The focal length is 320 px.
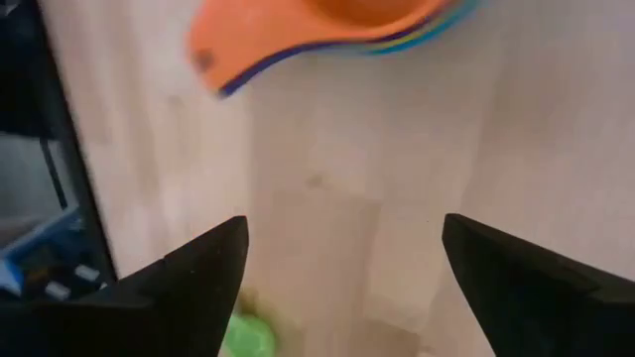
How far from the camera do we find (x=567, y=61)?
143 mm

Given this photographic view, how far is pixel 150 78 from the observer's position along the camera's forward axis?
23.6 centimetres

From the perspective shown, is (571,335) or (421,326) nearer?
(571,335)

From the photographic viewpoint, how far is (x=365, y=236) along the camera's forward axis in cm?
21.8

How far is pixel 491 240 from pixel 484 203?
10.9cm

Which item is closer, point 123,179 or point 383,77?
point 383,77

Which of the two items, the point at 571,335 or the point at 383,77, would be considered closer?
the point at 571,335

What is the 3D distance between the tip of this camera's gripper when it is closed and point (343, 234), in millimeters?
117

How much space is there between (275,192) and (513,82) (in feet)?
0.52

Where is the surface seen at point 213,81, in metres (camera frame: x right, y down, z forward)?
(-0.049, -0.046, 0.154)

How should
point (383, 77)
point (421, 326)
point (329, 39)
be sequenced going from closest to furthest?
point (329, 39) → point (383, 77) → point (421, 326)

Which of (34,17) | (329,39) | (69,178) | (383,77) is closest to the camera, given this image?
(329,39)

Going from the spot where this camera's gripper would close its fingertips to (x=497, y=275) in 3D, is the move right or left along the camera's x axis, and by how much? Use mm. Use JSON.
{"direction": "right", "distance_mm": 35}

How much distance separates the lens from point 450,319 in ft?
0.71

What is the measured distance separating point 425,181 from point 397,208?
0.082ft

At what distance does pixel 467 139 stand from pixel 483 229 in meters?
0.09

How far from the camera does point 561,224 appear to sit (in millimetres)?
169

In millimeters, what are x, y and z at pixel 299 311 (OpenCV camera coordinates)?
(-14, 114, 270)

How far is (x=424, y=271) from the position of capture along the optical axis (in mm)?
211

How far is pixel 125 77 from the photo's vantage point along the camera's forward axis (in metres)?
0.24

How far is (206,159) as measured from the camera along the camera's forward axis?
9.64 inches

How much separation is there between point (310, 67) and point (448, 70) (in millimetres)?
76

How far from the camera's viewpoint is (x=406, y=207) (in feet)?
0.65

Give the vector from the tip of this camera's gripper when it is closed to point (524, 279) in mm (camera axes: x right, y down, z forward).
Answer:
(36, 5, -38)

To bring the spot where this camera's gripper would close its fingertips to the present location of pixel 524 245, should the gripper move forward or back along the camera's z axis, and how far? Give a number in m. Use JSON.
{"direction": "back", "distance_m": 0.029}

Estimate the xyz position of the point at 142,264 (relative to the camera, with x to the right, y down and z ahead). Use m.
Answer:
(-0.182, 0.092, 0.334)

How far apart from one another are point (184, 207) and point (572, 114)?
27.2cm
